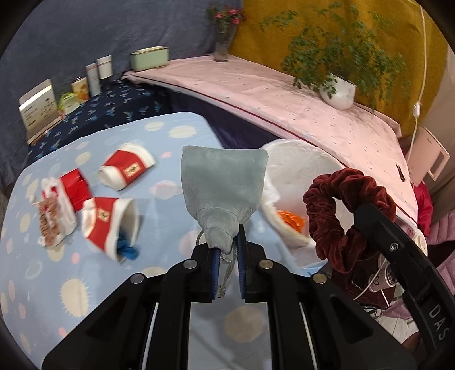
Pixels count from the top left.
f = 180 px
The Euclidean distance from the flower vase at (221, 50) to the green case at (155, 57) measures forty-four centimetres.
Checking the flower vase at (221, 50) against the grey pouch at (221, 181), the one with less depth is the grey pouch.
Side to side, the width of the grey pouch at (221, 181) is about five centimetres.
